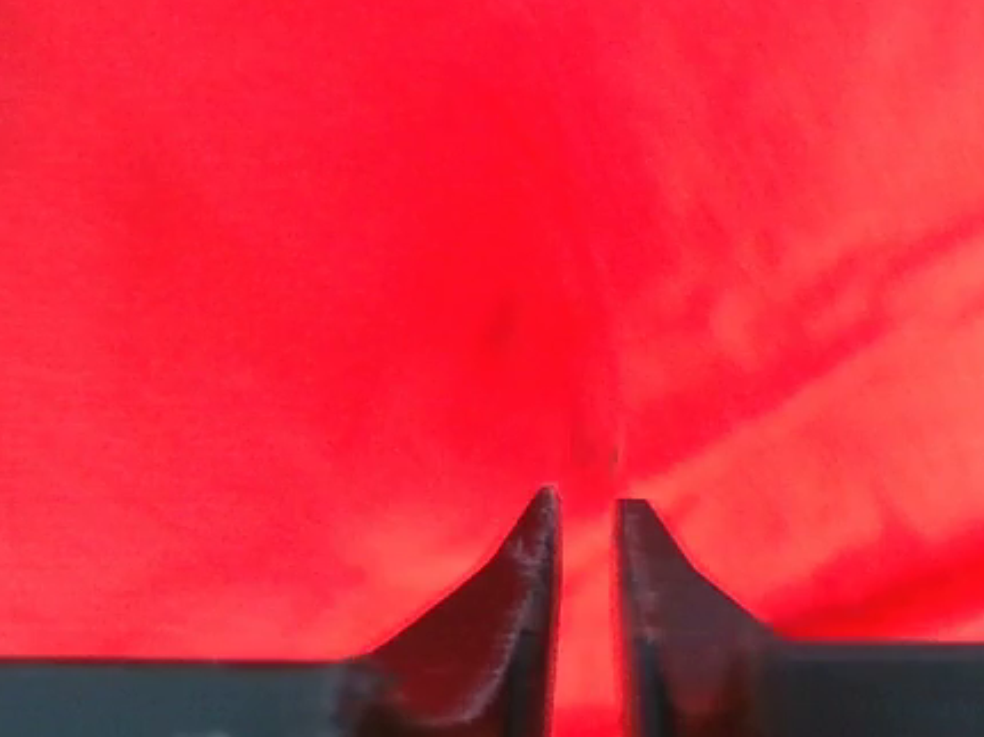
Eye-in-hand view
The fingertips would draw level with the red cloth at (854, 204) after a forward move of 6.9 centimetres.
